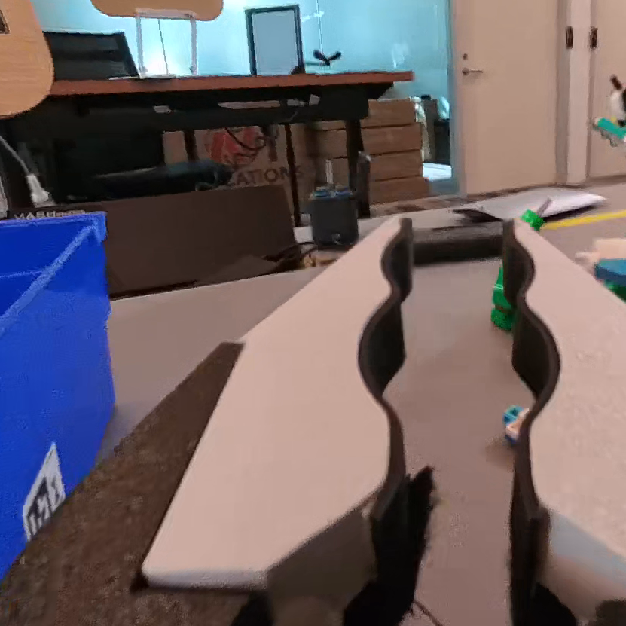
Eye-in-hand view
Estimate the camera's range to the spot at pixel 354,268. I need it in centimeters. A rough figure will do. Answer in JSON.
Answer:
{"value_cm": 11}
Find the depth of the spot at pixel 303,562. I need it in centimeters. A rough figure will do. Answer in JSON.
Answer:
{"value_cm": 7}
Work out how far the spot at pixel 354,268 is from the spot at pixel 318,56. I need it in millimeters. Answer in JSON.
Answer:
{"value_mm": 2599}
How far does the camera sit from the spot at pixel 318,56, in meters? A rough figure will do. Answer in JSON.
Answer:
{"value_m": 2.50}
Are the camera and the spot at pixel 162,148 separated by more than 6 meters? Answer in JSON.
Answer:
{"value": false}
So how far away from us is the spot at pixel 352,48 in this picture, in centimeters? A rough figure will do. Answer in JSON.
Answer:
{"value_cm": 401}
